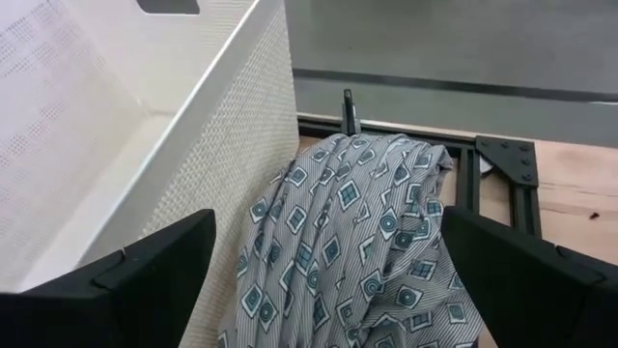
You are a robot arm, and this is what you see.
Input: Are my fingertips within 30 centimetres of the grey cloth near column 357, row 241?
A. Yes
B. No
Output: A
